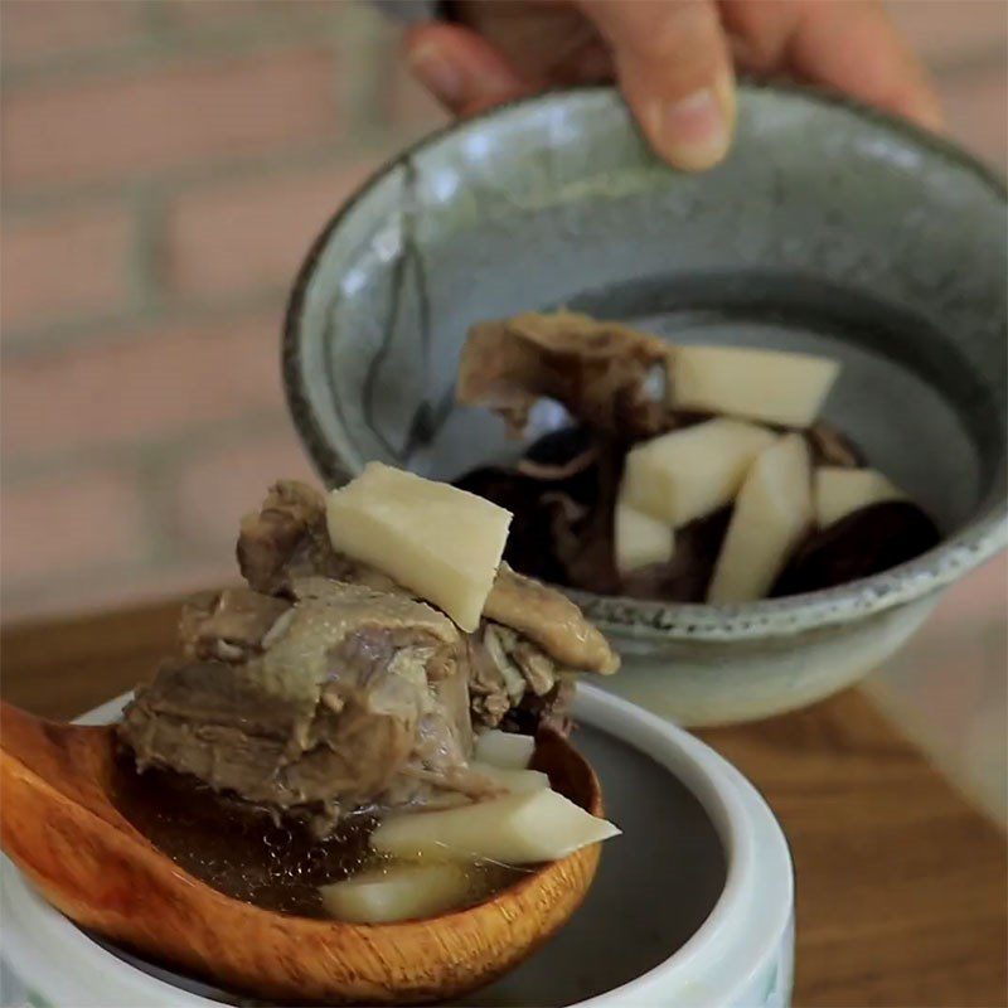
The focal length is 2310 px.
- What is the true length of the white bamboo shoot chunk located at (x=494, y=830), not its size in pixels? Reply in plain English.
- Probably 0.04 metres.
- Tell me the distance from the viewpoint to the white bamboo shoot chunk located at (x=494, y=830). Reply in plain English.
- Looks like 0.41 metres.
